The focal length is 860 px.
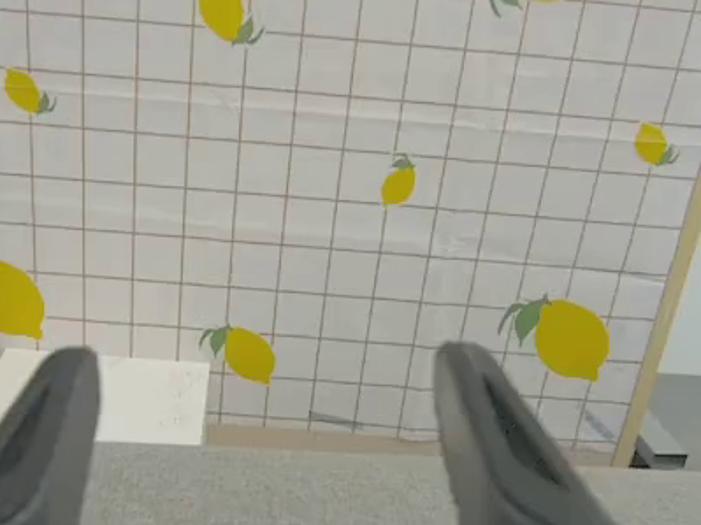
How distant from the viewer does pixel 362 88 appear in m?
0.800

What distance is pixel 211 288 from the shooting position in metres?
0.856

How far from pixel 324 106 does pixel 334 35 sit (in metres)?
0.062

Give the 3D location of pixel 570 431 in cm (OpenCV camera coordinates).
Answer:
(23.5, 18.2, 95.8)

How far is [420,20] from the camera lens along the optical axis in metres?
0.784

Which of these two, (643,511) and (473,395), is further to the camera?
(643,511)

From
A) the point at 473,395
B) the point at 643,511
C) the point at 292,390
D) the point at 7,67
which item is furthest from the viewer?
the point at 292,390

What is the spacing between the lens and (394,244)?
859 mm

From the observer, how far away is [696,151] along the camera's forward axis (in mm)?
857

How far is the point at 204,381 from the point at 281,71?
1.027 feet

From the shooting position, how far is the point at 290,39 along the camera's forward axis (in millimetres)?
777

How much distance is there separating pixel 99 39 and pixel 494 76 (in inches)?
14.06

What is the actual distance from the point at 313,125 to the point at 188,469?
0.494m

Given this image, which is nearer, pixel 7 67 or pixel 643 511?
pixel 643 511

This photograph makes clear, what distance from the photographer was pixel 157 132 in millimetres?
791

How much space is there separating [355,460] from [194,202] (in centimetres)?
47.2

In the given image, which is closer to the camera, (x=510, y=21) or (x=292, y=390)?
(x=510, y=21)

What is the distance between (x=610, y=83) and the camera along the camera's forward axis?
2.703 ft

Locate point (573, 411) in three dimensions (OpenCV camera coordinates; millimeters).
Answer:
(235, 159, 948)

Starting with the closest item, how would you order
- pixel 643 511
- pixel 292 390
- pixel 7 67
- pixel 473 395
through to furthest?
1. pixel 473 395
2. pixel 643 511
3. pixel 7 67
4. pixel 292 390

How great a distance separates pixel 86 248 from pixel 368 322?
0.293 metres

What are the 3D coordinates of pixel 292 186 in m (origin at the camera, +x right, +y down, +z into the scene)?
(-0.057, -0.074, 0.826)

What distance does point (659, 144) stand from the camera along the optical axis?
0.850 m
